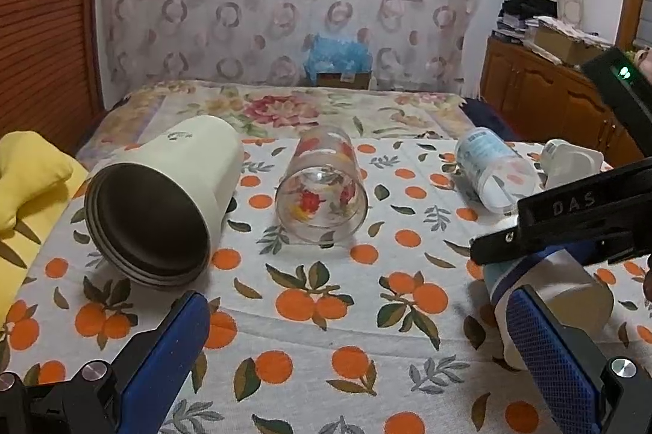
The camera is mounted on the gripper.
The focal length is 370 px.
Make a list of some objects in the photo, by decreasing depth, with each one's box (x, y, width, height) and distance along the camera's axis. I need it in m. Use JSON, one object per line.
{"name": "blue plastic bag", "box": [304, 36, 68, 48], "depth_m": 2.046}
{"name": "cardboard box", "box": [316, 72, 55, 18], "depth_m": 1.992}
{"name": "wooden cabinet", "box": [480, 38, 162, 128], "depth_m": 1.780}
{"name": "clear plastic bottle", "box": [456, 128, 85, 86], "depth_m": 0.392}
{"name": "clear plastic cup", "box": [276, 126, 92, 118], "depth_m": 0.262}

